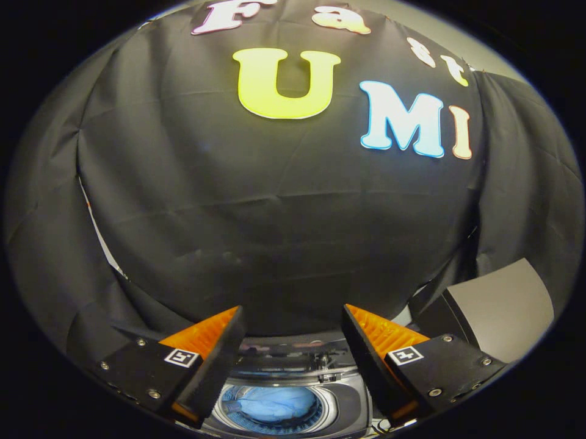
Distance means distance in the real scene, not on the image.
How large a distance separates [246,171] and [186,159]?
185 millimetres

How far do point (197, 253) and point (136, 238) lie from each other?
0.218 metres

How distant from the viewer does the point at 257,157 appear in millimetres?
556

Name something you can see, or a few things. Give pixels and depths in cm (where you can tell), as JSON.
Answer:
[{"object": "top-loading washing machine", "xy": [349, 400]}, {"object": "black cloth wall", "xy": [280, 214], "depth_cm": 64.3}, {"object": "control panel", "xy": [292, 356]}]

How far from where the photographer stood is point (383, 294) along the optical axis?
909 mm

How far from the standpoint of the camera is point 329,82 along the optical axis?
47.6cm

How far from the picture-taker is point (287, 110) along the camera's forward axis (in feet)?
1.688

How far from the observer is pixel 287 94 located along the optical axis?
485 mm

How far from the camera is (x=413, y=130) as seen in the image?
56.2 cm

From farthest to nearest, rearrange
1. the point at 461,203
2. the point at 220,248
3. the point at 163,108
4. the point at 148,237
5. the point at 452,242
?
the point at 452,242, the point at 461,203, the point at 220,248, the point at 148,237, the point at 163,108

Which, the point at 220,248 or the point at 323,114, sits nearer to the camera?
the point at 323,114

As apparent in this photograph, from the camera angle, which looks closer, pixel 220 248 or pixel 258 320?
pixel 220 248

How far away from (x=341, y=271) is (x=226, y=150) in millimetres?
667

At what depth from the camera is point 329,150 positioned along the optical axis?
1.930ft

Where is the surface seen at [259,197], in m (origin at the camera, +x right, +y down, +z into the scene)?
(-0.104, -0.077, 0.605)

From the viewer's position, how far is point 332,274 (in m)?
0.779

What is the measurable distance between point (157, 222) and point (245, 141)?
0.374 m

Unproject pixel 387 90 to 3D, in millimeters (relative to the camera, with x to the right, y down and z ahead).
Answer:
(323, -523, 495)
